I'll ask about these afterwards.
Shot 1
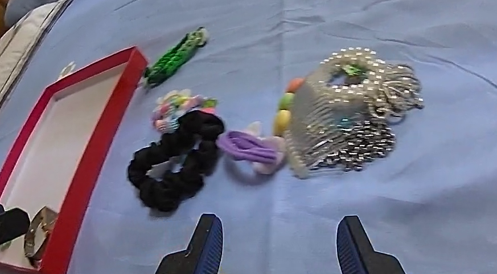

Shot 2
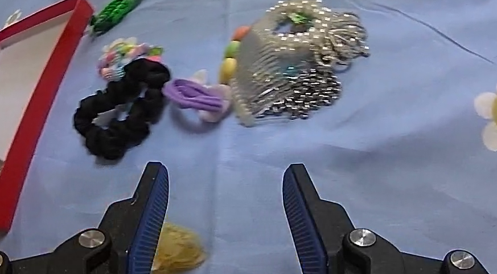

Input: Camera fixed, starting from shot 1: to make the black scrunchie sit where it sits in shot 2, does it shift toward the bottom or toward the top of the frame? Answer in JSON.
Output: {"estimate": "toward the top"}
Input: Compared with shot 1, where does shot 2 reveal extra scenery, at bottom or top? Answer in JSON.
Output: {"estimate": "bottom"}
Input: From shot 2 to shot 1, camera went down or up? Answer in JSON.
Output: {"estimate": "up"}
